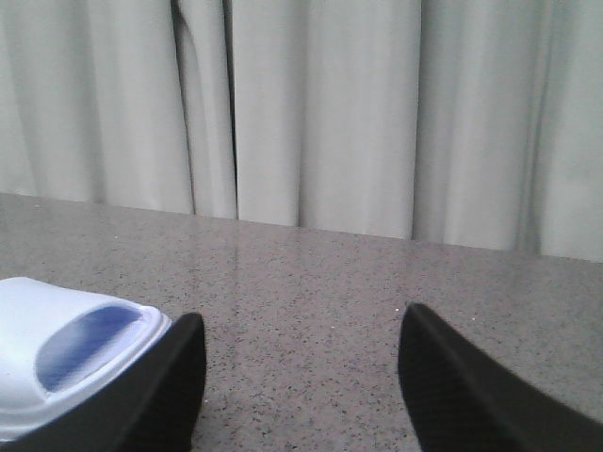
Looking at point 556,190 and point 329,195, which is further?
point 329,195

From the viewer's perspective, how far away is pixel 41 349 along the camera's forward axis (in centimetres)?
22.3

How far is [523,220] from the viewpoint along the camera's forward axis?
0.63m

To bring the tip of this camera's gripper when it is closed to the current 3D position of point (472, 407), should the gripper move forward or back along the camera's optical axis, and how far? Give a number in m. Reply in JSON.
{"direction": "back", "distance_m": 0.044}

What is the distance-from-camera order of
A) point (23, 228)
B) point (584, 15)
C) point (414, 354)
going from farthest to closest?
point (23, 228)
point (584, 15)
point (414, 354)

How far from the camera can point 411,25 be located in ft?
1.88

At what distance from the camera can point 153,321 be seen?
0.27 metres

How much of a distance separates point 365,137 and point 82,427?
0.59m

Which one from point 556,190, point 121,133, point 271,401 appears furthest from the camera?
point 121,133

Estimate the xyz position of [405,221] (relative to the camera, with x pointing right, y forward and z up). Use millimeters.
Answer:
(141, 646, -8)

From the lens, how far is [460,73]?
0.59 metres

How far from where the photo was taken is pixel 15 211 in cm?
71.5

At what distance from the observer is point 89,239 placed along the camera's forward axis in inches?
24.34

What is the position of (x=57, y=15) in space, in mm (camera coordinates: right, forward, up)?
(-367, 688, 297)

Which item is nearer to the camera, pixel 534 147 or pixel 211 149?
pixel 534 147

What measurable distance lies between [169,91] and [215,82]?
0.08 meters

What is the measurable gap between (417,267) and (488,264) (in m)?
0.09

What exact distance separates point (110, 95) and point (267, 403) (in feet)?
1.93

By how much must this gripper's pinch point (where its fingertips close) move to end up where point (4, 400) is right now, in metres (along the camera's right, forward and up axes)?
(-0.140, 0.097, -0.053)

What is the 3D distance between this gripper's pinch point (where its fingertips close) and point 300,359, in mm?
280

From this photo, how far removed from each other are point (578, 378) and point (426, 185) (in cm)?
32.5

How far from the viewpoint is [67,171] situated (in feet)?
2.50

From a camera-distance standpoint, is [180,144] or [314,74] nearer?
[314,74]

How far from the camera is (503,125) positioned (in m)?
0.58

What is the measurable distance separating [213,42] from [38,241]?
1.155 ft

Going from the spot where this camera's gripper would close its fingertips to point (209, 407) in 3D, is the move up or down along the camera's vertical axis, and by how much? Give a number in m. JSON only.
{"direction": "down", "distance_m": 0.103}

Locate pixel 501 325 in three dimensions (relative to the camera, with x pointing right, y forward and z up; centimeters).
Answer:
(18.8, 44.5, -10.4)
